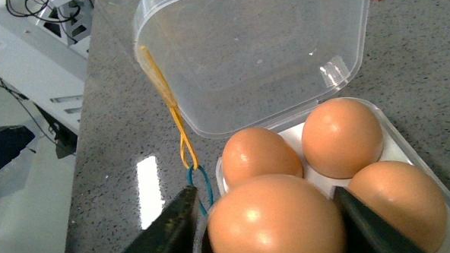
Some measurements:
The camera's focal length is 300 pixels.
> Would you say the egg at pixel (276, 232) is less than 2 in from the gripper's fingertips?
yes
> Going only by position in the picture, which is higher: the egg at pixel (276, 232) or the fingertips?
the fingertips
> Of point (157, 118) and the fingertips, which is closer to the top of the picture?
point (157, 118)
